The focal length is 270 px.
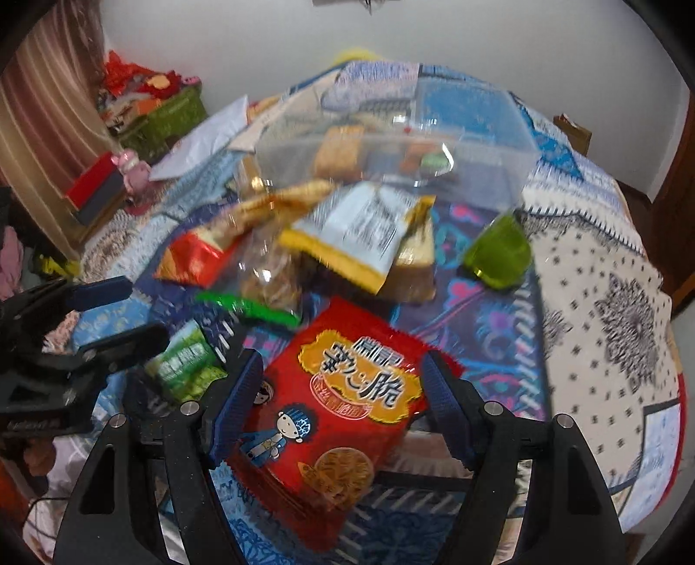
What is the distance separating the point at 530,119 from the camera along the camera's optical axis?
0.33 m

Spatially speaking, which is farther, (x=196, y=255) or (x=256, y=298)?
(x=196, y=255)

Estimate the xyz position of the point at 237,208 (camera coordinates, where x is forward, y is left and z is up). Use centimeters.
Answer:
(19.6, 8.1, 6.3)

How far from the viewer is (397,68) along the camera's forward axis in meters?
0.41

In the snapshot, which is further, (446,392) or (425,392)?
(425,392)

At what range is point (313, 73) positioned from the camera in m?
1.08

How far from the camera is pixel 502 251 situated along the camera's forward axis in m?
0.15

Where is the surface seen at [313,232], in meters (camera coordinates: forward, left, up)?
(0.149, 0.015, 0.031)

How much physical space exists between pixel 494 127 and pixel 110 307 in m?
0.55

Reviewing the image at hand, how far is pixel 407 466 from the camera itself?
109mm

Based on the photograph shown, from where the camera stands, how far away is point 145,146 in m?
1.09

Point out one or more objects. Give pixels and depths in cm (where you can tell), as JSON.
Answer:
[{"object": "red snack packet", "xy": [335, 417], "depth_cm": 10.8}, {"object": "clear container", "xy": [391, 144]}]

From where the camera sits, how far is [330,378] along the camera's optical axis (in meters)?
0.12

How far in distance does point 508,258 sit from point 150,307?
312mm

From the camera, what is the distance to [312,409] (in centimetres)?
11.1

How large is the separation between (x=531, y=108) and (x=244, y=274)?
0.63m

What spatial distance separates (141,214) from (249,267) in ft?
2.65
